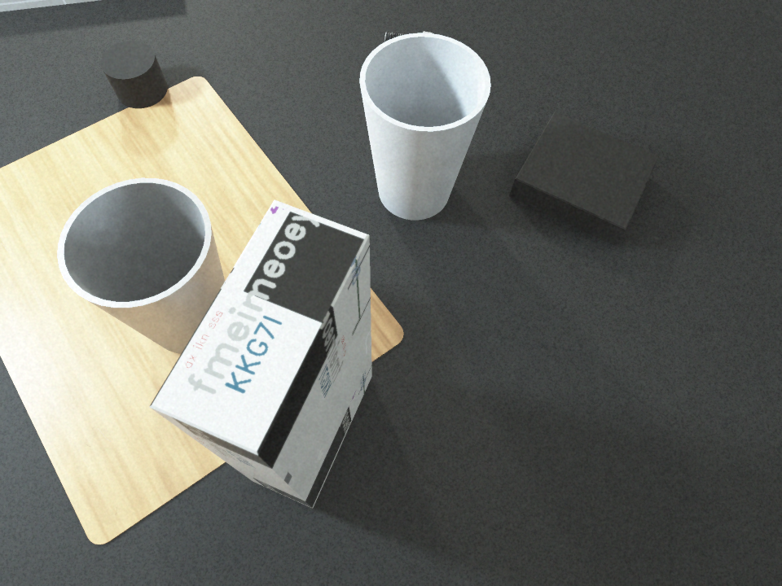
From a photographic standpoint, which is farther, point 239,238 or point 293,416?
point 239,238

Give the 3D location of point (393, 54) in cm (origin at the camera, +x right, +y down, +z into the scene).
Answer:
(0.1, -14.1, 34.6)

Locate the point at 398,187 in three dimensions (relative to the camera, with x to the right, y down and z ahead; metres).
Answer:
(0.005, -0.067, 0.374)

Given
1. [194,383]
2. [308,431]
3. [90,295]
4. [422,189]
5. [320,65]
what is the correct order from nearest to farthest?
[194,383] → [308,431] → [90,295] → [422,189] → [320,65]

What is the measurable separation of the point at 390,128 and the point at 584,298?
17.4cm

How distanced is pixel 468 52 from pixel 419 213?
0.109 m

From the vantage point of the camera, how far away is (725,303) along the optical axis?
0.390m

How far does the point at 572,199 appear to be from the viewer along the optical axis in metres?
0.396

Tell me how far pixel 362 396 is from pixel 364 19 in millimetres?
327

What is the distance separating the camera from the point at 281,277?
0.654 ft

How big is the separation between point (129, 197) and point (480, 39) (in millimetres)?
322

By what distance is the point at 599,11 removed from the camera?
0.507m

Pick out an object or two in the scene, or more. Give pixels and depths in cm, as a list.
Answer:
- cup (144, 258): 34.7 cm
- box (280, 355): 18.7 cm

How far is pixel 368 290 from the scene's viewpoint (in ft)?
0.806

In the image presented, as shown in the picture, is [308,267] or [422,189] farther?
[422,189]

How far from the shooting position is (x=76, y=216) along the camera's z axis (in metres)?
0.293

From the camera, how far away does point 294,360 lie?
187mm

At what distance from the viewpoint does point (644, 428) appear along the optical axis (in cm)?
35.3
